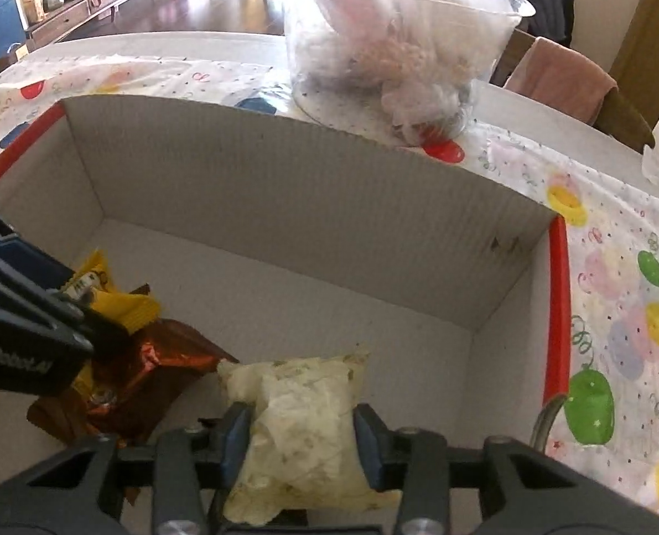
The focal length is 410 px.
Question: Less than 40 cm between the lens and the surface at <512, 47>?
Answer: No

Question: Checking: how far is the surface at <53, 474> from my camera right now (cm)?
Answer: 6.2 cm

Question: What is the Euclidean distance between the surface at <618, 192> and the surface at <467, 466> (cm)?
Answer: 42.6 cm

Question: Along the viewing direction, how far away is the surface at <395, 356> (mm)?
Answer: 231 mm

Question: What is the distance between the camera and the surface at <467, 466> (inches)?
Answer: 3.3 in

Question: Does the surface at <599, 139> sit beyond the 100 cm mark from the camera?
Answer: No

